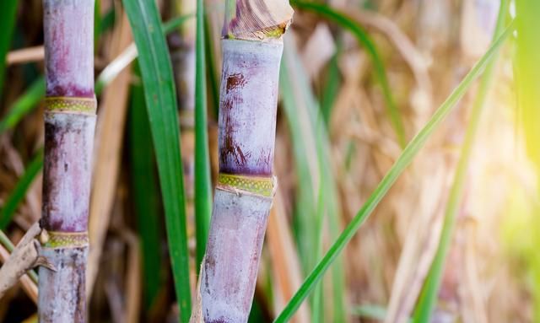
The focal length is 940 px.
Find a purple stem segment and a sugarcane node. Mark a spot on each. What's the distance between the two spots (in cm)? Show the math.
Purple stem segment: pixel (249, 107), depth ~ 57.7 cm
Sugarcane node: pixel (246, 185), depth ~ 58.8 cm
Offset across the image ~ 4.8 cm
Depth offset = 58.8 - 57.7 = 1.1 cm
Straight-line distance = sqrt(offset across the image**2 + depth offset**2) = sqrt(4.8**2 + 1.1**2) = 4.9 cm
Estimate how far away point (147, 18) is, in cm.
73.5
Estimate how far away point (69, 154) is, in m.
0.648
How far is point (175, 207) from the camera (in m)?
0.732
